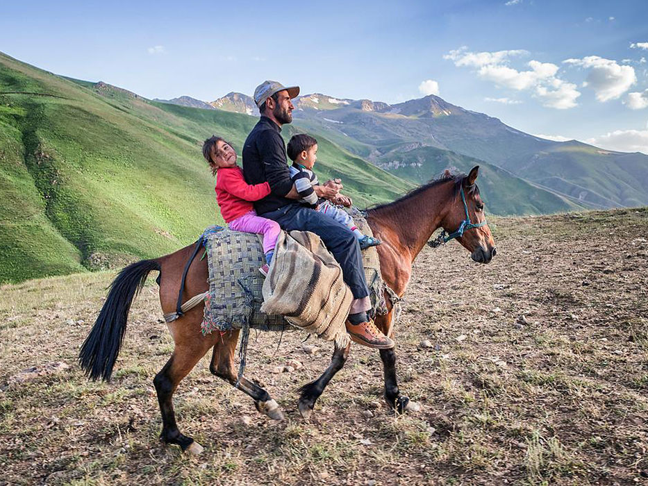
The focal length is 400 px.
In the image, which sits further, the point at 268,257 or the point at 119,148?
the point at 119,148

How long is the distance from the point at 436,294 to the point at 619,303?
145 inches

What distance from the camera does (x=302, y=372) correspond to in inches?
243

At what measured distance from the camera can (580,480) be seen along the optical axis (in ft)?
10.9

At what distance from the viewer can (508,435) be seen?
159 inches

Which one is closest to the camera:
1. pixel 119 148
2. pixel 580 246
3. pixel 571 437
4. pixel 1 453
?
pixel 571 437

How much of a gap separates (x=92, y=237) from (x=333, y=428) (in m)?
27.8

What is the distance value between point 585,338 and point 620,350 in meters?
0.58

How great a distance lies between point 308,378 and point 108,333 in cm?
278

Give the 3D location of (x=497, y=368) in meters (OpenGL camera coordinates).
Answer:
(2.37, -1.71, -5.43)

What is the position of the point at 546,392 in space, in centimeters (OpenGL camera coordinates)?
(263, -177, -469)

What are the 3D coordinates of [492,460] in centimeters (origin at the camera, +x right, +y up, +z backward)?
(158, -204, -372)

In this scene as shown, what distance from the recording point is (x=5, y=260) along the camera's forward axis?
2411 centimetres

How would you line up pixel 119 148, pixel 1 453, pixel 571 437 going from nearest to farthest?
pixel 571 437 → pixel 1 453 → pixel 119 148

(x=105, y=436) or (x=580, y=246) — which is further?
(x=580, y=246)

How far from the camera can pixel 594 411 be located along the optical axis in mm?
4171

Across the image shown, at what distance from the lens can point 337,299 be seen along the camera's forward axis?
13.6 feet

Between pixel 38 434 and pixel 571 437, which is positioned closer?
pixel 571 437

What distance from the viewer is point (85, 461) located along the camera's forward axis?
14.3ft

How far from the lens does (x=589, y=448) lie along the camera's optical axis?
3686mm

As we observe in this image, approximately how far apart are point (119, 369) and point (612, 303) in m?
8.70

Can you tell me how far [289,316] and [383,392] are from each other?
84.8 inches

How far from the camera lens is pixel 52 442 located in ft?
15.4
